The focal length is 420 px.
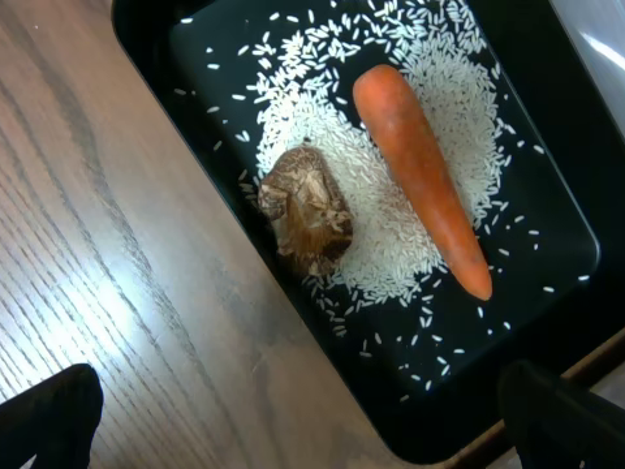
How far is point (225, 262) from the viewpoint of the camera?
9.06 inches

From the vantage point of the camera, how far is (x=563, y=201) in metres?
0.258

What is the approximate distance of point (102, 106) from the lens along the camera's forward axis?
215mm

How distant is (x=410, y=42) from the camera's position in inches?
9.35

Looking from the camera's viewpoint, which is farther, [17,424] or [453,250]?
[453,250]

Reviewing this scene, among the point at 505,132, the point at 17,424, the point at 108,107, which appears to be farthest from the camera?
the point at 505,132

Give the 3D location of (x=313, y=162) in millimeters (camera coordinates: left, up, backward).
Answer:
(0, 36, -210)

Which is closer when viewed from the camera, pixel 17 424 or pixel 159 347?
pixel 17 424

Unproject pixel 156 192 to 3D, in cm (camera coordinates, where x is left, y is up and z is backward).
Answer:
(8.3, 2.2, -22.2)

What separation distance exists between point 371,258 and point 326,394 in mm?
82

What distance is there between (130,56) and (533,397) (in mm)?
198

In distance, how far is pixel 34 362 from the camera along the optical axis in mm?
217

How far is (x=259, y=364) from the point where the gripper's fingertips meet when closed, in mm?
148

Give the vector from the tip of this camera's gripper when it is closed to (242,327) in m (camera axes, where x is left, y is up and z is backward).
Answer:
(0.035, -0.018, -0.138)

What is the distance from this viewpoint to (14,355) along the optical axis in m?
0.216

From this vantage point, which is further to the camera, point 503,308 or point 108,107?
point 503,308

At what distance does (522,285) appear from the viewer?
0.256 metres

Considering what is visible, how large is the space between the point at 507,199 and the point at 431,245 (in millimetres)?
55

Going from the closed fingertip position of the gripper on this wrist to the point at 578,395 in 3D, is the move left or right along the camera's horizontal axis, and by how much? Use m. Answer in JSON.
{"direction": "right", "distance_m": 0.050}

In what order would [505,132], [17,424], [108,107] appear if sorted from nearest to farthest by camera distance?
[17,424] < [108,107] < [505,132]

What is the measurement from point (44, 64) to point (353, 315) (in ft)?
0.687

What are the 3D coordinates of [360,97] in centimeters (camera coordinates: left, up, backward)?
(-2.4, 7.0, -21.7)

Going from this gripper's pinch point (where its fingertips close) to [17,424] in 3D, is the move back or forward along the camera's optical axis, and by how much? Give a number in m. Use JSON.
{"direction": "back", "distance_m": 0.028}

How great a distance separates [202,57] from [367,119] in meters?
0.092

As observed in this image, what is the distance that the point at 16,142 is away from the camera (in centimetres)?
21.0

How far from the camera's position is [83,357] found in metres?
0.221

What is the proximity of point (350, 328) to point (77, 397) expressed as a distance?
172 millimetres
